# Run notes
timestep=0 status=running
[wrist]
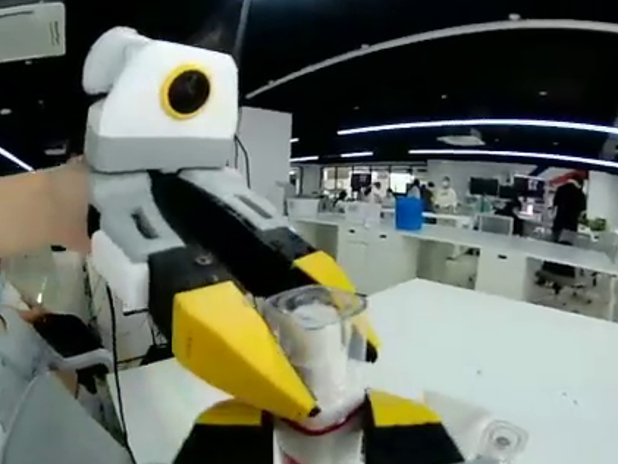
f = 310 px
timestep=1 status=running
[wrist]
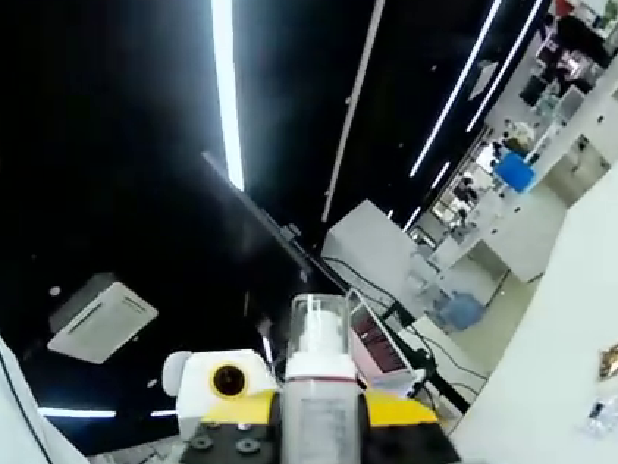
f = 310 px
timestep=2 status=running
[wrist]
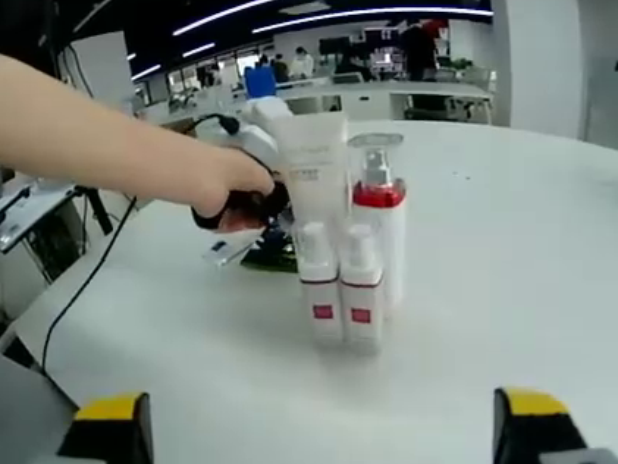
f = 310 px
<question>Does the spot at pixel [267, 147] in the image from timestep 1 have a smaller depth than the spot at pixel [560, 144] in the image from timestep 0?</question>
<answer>Yes.</answer>
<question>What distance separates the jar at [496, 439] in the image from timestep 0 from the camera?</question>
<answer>0.17 m.</answer>
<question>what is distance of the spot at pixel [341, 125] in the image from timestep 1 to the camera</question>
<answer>3.31 m.</answer>
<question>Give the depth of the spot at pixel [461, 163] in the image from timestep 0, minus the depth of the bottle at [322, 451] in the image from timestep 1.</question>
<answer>5.44 m.</answer>
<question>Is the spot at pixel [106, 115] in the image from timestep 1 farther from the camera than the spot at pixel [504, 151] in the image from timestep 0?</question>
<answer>No.</answer>
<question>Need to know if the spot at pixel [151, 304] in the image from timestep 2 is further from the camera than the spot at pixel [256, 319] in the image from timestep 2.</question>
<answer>Yes.</answer>
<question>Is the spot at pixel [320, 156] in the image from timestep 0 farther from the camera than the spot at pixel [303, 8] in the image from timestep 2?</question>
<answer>Yes.</answer>
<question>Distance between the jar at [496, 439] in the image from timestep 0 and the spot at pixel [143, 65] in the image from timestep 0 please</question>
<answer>0.33 m.</answer>
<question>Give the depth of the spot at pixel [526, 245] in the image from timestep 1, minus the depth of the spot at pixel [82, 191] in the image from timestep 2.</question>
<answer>1.83 m.</answer>
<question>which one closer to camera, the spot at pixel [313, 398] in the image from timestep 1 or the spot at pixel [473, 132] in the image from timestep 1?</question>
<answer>The spot at pixel [313, 398] in the image from timestep 1.</answer>
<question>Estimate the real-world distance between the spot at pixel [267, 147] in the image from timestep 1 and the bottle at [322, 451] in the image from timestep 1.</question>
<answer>2.92 m.</answer>
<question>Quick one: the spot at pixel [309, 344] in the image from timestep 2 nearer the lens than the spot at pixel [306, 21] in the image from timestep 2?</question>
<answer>Yes.</answer>
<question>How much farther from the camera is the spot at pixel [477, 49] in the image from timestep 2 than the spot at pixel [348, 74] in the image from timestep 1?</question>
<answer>1.47 m.</answer>
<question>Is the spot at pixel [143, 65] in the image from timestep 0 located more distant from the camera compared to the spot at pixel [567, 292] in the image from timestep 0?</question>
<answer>No.</answer>
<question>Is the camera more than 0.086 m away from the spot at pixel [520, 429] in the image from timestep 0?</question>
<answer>Yes.</answer>
